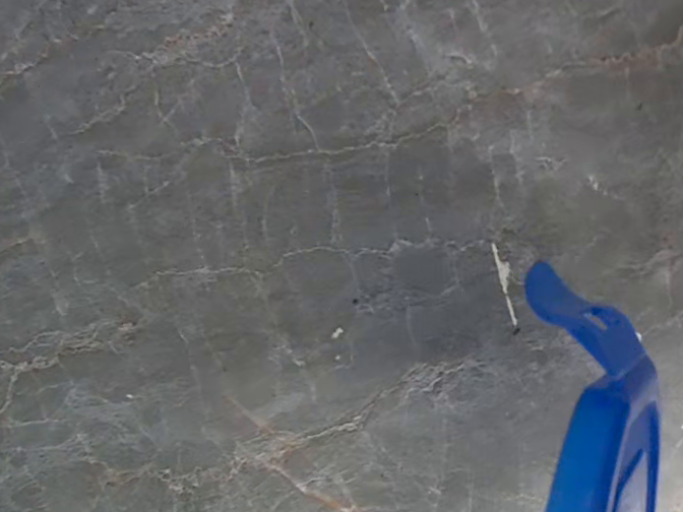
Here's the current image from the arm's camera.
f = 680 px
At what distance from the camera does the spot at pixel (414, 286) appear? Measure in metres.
It's roughly 0.229 metres from the lens.

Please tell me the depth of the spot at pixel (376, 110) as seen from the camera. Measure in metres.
About 0.234 metres.

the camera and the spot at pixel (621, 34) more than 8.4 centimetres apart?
Yes

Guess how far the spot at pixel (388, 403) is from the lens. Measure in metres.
It's 0.232 metres away.

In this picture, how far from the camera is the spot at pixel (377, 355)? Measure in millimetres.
234 millimetres or so.

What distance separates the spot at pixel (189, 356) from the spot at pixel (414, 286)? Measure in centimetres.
About 8.3 centimetres.

